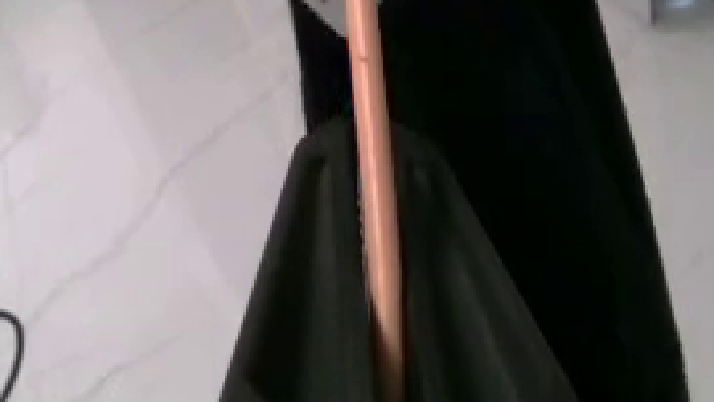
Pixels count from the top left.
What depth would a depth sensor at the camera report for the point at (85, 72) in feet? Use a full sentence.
The camera sees the point at (85, 72) at a depth of 8.5 ft.
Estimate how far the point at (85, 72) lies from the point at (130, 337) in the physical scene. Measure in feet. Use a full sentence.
The actual distance between the point at (130, 337) and the point at (85, 72) is close to 4.0 ft.
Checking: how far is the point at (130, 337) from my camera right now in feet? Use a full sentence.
The point at (130, 337) is at a depth of 5.5 ft.
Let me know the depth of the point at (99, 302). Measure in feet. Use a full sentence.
The camera is separated from the point at (99, 302) by 5.8 ft.
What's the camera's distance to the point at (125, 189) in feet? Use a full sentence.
The distance between the lens and the point at (125, 189) is 6.8 ft.
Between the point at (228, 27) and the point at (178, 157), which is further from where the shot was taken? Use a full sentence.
Between the point at (178, 157) and the point at (228, 27), the one lying at greater depth is the point at (228, 27).
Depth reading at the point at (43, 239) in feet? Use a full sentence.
The camera is separated from the point at (43, 239) by 6.6 ft.
